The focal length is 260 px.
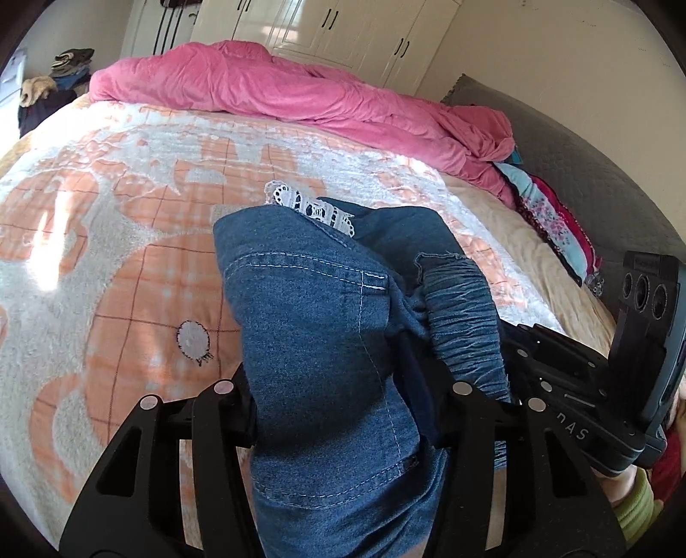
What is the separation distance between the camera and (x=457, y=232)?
0.457 metres

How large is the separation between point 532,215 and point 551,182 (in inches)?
19.37

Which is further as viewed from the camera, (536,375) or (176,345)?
(176,345)

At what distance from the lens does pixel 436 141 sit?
78.7 centimetres

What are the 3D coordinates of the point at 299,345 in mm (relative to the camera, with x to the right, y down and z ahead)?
(-15, 25, 89)

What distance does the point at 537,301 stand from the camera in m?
0.406

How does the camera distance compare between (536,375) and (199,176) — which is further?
(199,176)

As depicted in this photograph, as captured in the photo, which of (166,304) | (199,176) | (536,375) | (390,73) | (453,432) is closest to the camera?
(453,432)

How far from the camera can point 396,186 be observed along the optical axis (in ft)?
1.639

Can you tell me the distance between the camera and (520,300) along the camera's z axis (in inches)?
14.95

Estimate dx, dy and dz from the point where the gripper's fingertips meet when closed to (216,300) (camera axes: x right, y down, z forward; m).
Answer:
(-0.101, -0.013, 0.063)

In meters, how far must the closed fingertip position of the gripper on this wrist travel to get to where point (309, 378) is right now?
0.048

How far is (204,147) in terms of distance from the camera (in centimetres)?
35.8

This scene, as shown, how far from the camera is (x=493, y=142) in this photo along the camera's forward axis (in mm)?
884

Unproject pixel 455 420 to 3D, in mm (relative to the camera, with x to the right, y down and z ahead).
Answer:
(34, 44, 65)

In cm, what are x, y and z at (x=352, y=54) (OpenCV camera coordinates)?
(9.1, -213.0, 192.3)

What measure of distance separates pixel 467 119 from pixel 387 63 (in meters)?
1.788

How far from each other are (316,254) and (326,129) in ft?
2.152

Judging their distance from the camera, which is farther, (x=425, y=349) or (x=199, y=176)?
(x=199, y=176)

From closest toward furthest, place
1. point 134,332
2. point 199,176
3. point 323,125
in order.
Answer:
point 134,332 → point 199,176 → point 323,125

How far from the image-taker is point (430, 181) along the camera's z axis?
63.1cm

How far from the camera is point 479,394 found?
0.231 ft

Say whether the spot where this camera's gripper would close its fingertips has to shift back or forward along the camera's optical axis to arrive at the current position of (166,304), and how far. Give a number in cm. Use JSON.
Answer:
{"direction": "forward", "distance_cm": 4.0}

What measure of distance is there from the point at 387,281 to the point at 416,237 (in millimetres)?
80

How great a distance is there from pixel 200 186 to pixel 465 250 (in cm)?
41.2

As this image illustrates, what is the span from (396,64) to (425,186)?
2.486m

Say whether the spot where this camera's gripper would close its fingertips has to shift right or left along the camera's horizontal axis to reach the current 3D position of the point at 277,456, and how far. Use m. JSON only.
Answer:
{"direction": "left", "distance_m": 0.020}
